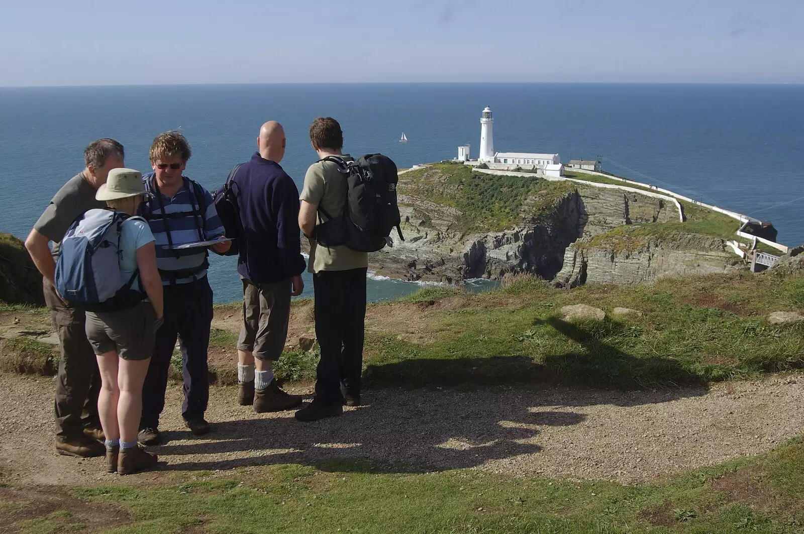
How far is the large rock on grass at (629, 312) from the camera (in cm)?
810.2
